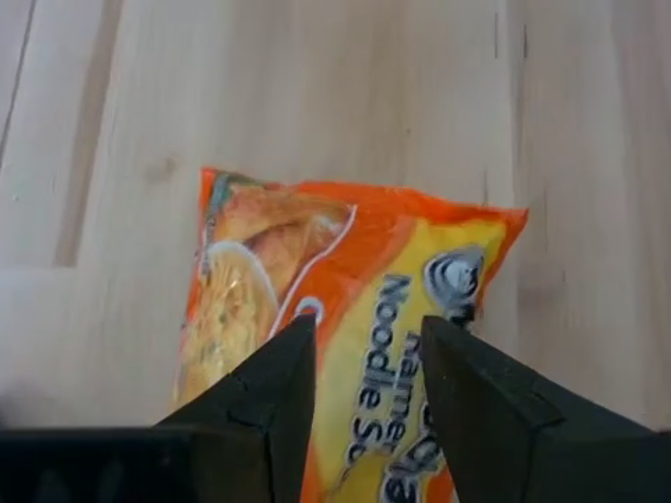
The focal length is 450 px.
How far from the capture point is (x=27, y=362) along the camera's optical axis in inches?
6.92

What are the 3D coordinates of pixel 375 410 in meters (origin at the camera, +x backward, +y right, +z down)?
(-0.128, 0.011, 0.045)

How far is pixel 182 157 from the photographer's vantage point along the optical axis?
7.62 inches

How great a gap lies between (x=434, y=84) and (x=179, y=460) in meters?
0.191

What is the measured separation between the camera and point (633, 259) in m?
0.173

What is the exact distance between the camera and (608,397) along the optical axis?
0.532ft

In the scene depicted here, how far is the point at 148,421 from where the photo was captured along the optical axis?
0.168m

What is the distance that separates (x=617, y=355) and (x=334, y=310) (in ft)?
0.360

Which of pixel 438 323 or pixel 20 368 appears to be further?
pixel 20 368

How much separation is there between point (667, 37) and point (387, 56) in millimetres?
119

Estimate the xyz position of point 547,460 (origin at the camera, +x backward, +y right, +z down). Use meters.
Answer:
(-0.056, 0.026, 0.026)

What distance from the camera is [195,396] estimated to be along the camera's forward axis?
5.24 inches

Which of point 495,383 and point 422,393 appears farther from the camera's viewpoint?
point 422,393

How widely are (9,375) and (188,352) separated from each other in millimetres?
92

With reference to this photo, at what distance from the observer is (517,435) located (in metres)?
0.062

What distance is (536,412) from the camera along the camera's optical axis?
0.062 metres

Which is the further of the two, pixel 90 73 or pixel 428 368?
pixel 90 73

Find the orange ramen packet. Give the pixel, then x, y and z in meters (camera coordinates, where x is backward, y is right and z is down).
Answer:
[345, 302], at (-0.134, 0.003, 0.015)
